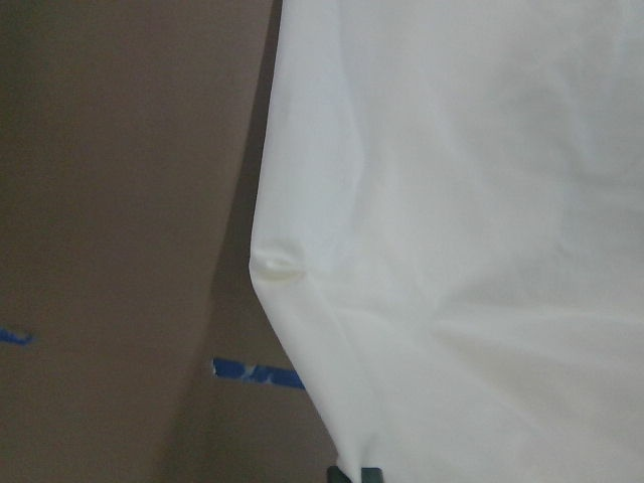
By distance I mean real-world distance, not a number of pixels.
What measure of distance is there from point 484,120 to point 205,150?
0.617 ft

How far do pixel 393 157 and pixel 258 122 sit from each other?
0.290ft

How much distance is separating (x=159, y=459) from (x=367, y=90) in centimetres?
25.8

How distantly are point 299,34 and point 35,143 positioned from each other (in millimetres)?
168

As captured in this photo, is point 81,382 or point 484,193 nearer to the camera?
point 81,382

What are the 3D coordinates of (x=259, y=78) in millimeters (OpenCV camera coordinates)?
(-39, -102, 288)

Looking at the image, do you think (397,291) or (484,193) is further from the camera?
(484,193)

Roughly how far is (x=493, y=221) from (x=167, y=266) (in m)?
0.210

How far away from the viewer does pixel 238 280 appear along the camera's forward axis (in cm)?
28.0

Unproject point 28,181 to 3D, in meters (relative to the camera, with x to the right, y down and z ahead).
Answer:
(-0.164, -0.035, 0.261)

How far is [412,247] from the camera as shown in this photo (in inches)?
11.66

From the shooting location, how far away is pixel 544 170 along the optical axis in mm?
327

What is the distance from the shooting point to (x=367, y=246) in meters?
0.287

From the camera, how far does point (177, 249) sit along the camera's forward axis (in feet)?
0.903

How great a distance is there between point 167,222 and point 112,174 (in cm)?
4.1

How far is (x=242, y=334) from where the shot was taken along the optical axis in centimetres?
28.0

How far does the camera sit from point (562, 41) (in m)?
0.336

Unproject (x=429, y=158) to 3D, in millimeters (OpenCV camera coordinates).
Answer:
(70, -56, 307)

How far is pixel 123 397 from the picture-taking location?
0.268 metres

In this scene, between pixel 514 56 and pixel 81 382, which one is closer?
pixel 81 382

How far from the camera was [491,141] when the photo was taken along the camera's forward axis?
12.65 inches
